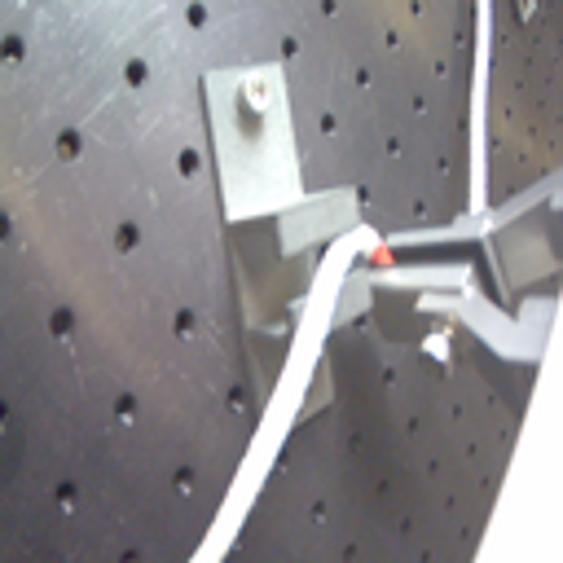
Give me the range from the camera to the point at (x=19, y=182).

Approximately 10.1 cm.

In terms of depth, which comes first from the camera: the point at (x=543, y=164) or the point at (x=116, y=455)?

The point at (x=116, y=455).

Is the point at (x=464, y=279) nearer to the camera than the point at (x=195, y=208), or the other way round?

The point at (x=464, y=279).

How much distance separates the camera from the point at (x=81, y=257)?

Approximately 11.1 cm.

